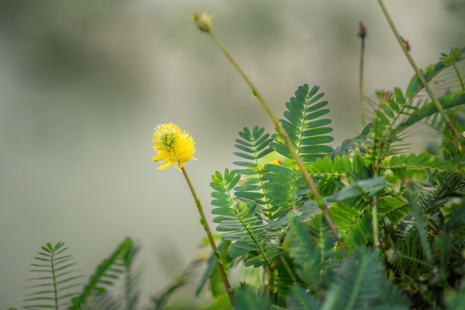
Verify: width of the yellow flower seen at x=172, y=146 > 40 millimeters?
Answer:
No.
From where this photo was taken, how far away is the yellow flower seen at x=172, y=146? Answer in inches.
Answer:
~5.9 inches.
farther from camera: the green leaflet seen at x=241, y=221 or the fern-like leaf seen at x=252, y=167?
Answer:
The fern-like leaf.
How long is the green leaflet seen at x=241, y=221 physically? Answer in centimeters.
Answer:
~4.9 centimeters.
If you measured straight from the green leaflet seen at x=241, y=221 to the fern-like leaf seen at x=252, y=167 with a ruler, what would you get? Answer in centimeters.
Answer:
~3.8 centimeters.
